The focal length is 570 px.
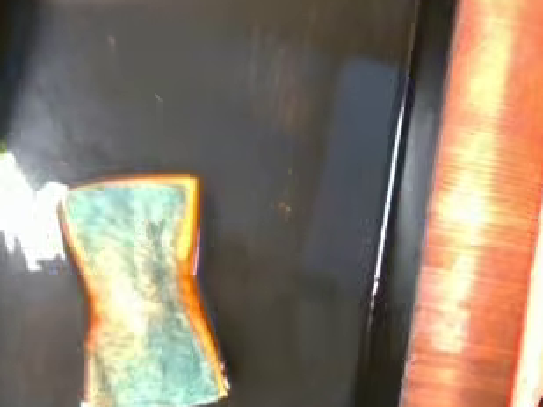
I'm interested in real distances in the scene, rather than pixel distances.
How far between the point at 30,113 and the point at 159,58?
6.2 cm

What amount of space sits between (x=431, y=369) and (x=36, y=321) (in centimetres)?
17.5

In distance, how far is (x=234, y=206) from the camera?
25.2 cm

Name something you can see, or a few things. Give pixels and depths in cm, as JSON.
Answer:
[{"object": "sponge", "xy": [144, 297], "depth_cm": 24.1}, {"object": "black tray", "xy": [209, 53], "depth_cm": 26.0}]

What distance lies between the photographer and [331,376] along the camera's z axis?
247mm

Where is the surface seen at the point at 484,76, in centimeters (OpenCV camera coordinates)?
(9.9, -5.9, 27.2)

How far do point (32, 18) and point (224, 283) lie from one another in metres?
0.15

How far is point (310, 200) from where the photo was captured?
0.839 ft

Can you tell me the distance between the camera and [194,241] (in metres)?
0.25

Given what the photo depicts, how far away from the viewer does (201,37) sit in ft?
0.85

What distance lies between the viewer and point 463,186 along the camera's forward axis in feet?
0.87

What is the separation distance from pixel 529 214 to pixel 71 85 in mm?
216

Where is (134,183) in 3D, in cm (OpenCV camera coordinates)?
(-5.9, -0.8, 24.2)

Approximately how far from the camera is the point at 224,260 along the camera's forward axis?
0.818 ft

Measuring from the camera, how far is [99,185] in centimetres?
24.7
